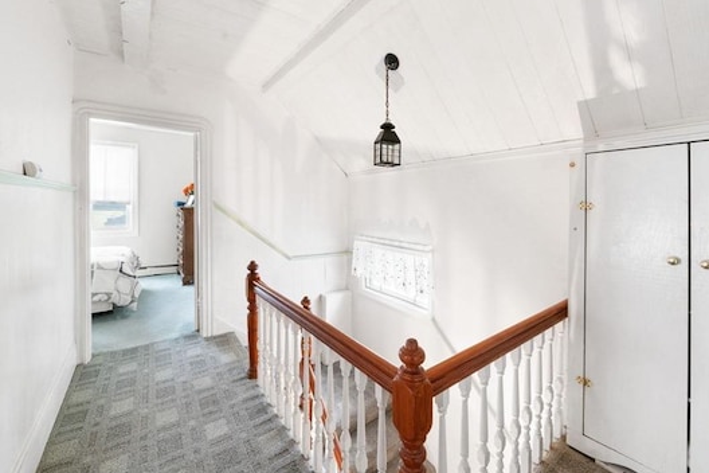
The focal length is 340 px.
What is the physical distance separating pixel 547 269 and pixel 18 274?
2.83m

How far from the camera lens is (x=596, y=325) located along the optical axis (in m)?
1.84

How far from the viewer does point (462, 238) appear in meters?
2.80

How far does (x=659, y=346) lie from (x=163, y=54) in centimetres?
383

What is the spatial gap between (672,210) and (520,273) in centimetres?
95

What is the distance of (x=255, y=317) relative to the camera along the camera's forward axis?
101 inches

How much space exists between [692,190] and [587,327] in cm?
85

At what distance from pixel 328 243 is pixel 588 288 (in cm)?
278

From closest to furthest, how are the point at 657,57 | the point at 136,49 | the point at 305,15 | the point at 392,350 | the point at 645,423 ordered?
1. the point at 657,57
2. the point at 645,423
3. the point at 305,15
4. the point at 136,49
5. the point at 392,350

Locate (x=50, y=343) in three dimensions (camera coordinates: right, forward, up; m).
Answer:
(-1.81, 2.10, -0.63)

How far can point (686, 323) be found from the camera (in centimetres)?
153

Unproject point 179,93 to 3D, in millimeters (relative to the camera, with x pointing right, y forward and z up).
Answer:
(-1592, 3084, 1308)

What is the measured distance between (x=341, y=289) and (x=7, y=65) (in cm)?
340

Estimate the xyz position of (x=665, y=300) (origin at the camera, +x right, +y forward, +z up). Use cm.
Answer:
(149, 159, -30)

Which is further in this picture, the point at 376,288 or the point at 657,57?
the point at 376,288

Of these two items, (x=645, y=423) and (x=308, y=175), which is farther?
(x=308, y=175)

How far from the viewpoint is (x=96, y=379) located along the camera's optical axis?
2562 millimetres

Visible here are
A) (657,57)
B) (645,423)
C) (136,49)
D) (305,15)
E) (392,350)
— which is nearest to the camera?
(657,57)

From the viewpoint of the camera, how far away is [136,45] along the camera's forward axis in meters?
2.49

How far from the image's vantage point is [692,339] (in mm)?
1518

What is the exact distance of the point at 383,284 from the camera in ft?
12.2

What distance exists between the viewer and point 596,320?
1.84 m

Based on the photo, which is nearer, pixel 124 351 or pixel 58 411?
pixel 58 411
